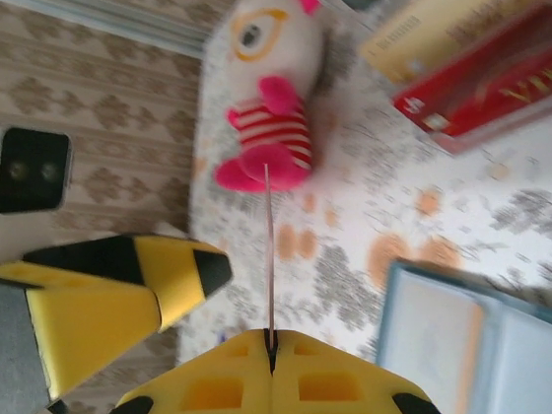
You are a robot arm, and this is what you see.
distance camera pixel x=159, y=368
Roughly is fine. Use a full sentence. Seen from the camera, pixel x=159, y=368 lies at a depth of 74 cm.
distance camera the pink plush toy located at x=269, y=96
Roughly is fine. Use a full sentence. Seen from the camera, the pink plush toy located at x=269, y=96 lies at a depth of 33 cm.
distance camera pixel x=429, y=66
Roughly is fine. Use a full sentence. Seen from the camera, pixel x=429, y=66 lies at a depth of 21 cm.
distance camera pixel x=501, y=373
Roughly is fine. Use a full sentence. Seen from the camera, pixel x=501, y=373 lies at a depth of 19 cm.
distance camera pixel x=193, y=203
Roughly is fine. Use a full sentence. Seen from the camera, pixel x=193, y=203 lies at a depth of 71 cm.
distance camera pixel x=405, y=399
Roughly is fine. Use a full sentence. Seen from the camera, pixel x=405, y=399 lies at a depth of 6 cm.
